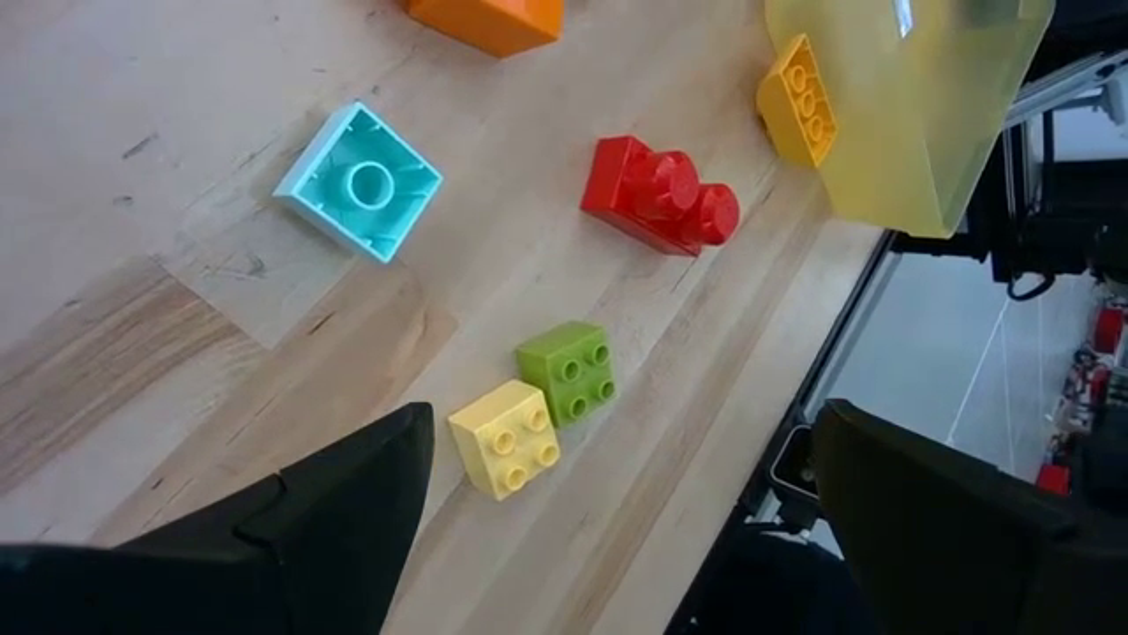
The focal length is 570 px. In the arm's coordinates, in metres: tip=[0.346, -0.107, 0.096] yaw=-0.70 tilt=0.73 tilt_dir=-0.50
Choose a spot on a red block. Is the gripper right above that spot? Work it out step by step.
Red block: pixel (658, 194)
Spot straight below the gripper: (383, 328)
Error right in the picture ≈ 0.099 m
Error up in the picture ≈ 0.043 m
Picture right, in the arm's axes = (cos(yaw), sin(yaw)) = (cos(-0.70), sin(-0.70)) = (0.765, -0.644)
Picture up, in the arm's axes = (-sin(yaw), cos(yaw)) = (0.644, 0.765)
Move = error right × picture right + error up × picture up = 0.099 × (0.765, -0.644) + 0.043 × (0.644, 0.765) = (0.103, -0.031) m
New position = tip + move = (0.346, -0.107) + (0.103, -0.031) = (0.449, -0.138) m
Distance to move = √(0.103² + (-0.031)²) = 0.108 m
Lined up (within 0.02 m)? 0.108 ≥ 0.02, so no
